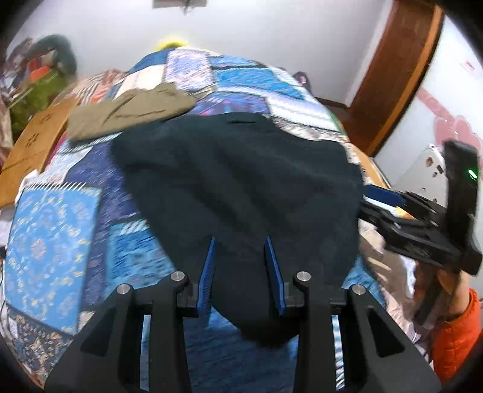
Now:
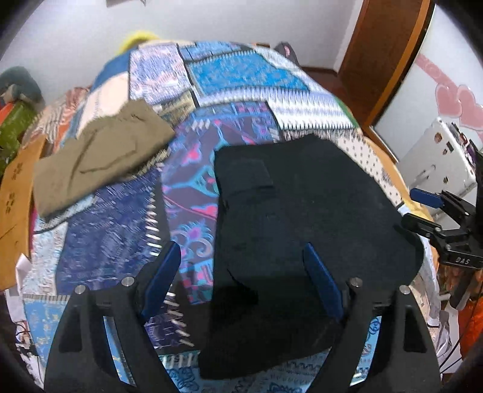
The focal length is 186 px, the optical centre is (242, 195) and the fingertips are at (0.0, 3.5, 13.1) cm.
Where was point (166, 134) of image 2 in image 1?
[189, 104]
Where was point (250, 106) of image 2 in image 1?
[253, 98]
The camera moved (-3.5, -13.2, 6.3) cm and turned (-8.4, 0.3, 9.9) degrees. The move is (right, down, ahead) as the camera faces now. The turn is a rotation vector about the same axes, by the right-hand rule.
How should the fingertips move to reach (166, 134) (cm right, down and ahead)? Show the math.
In image 1: (189, 104)
Lens distortion: too large to triangulate
Depth by eye ≈ 26.6 cm
Right of the camera ≈ -12.1 cm
Down from the camera ≈ -9.6 cm
From the fingertips = (right, down, depth) − fingertips = (-12.1, -9.6, 26.6) − (0.0, 3.5, 13.1) = (-12.1, -13.1, 13.5) cm
Between the fingers? no
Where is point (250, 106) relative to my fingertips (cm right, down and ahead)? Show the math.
In image 1: (253, 98)
Lens distortion: too large to triangulate
Depth by eye ≈ 29.6 cm
Right of the camera ≈ 1.4 cm
Down from the camera ≈ -15.3 cm
From the fingertips = (right, down, depth) − fingertips = (1.4, -15.3, 29.6) − (0.0, 3.5, 13.1) = (1.4, -18.8, 16.5) cm
Between the fingers? no
